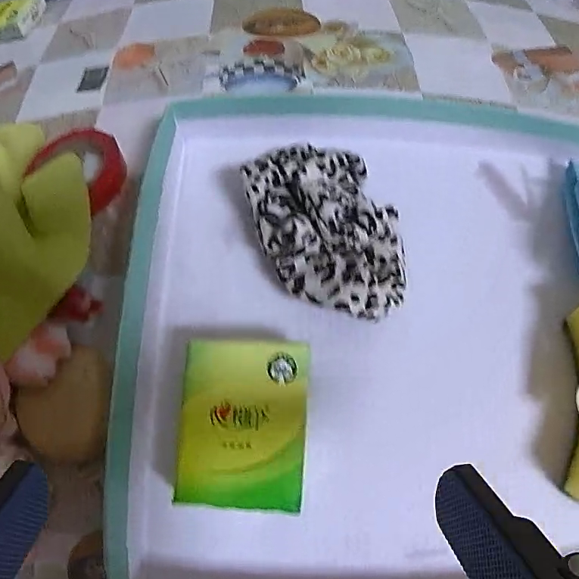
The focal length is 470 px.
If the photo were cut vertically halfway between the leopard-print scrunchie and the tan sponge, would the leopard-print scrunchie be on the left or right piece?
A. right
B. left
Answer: A. right
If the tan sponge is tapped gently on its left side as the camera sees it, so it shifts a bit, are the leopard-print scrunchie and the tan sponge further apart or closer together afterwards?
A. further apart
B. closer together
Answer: B. closer together
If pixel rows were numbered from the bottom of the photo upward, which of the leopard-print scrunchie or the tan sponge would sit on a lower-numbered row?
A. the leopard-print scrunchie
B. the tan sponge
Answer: B. the tan sponge
